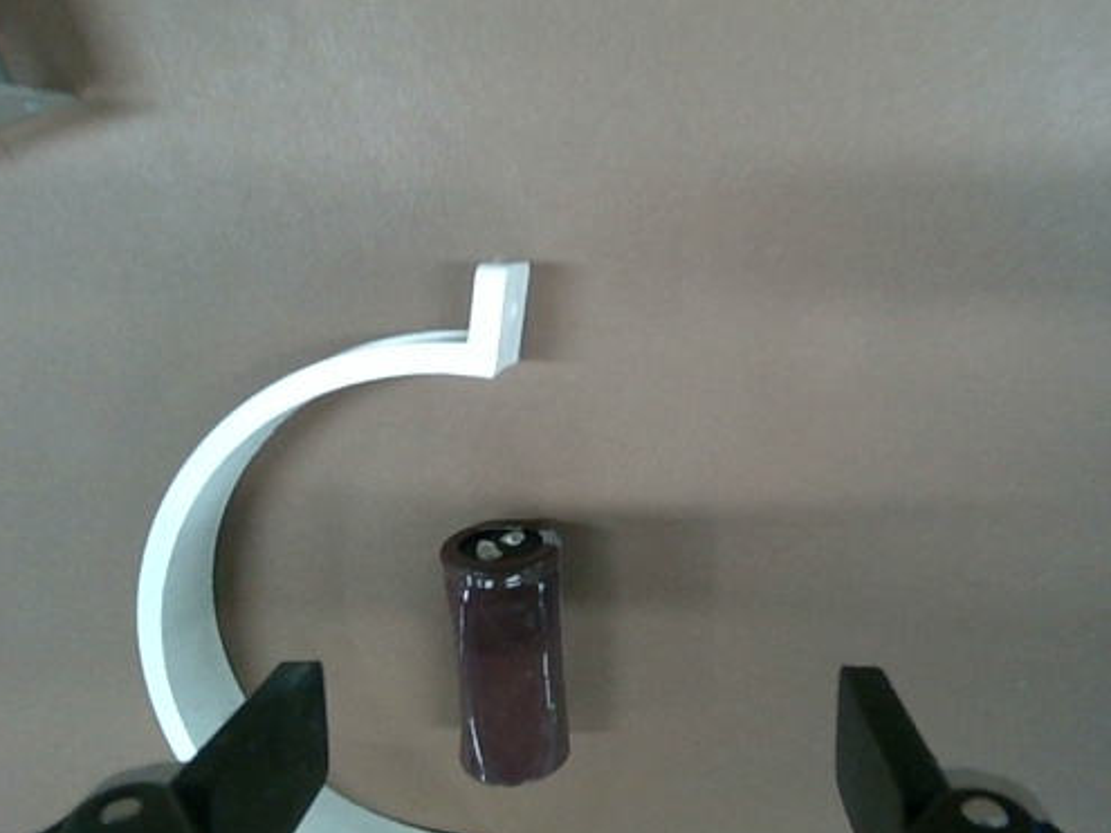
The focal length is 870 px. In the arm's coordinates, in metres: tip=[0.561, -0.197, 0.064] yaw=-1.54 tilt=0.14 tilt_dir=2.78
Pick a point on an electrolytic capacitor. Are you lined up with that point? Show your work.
Electrolytic capacitor: at (508, 656)
Spot straight below the gripper: (610, 560)
Gap right in the picture ≈ -0.022 m
Gap up in the picture ≈ -0.013 m
Picture right, in the arm's axes = (cos(yaw), sin(yaw)) = (cos(-1.54), sin(-1.54)) = (0.031, -1.000)
Picture up, in the arm's axes = (-sin(yaw), cos(yaw)) = (1.000, 0.031)
Move = gap right × picture right + gap up × picture up = -0.022 × (0.031, -1.000) + (-0.013) × (1.000, 0.031) = (-0.014, 0.022) m
Goal = tip + move = (0.561, -0.197) + (-0.014, 0.022) = (0.547, -0.175) m
Length of the move = √((-0.014)² + 0.022²) = 0.026 m
Lined up (within 0.02 m)? 0.026 ≥ 0.02, so no
